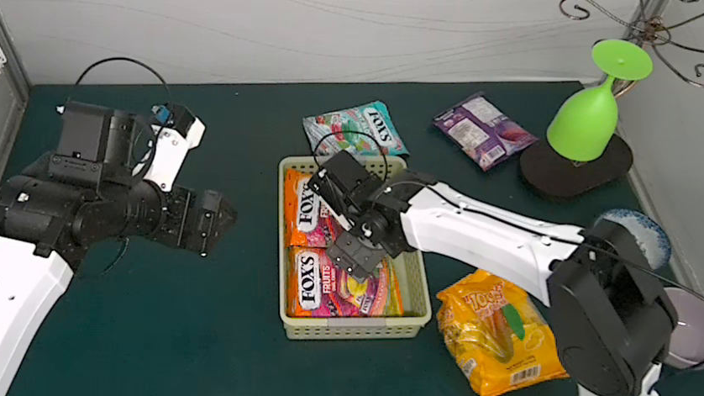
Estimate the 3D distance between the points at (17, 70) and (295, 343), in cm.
75.8
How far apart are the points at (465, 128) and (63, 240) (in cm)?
84.7
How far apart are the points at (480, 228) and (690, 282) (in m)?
0.67
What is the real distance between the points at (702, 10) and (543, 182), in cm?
36.0
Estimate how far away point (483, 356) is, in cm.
85.1
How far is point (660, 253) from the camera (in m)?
0.97
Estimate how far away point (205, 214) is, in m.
0.65
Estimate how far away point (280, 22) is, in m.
1.16
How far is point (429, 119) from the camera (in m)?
1.18
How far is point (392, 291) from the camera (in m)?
0.92
